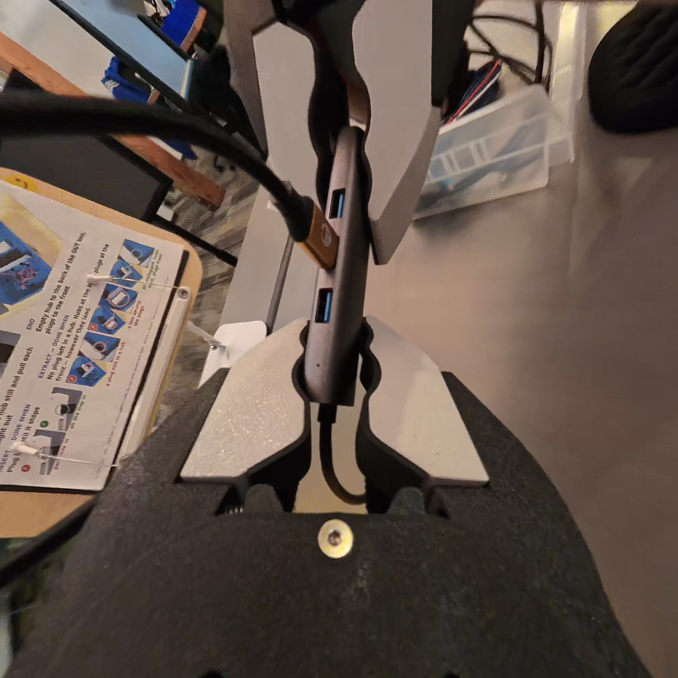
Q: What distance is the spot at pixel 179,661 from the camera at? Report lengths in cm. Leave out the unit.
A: 3.7
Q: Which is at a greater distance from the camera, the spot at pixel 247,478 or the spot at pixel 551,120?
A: spot at pixel 551,120
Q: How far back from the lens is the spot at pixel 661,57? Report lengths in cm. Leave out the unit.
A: 21.0
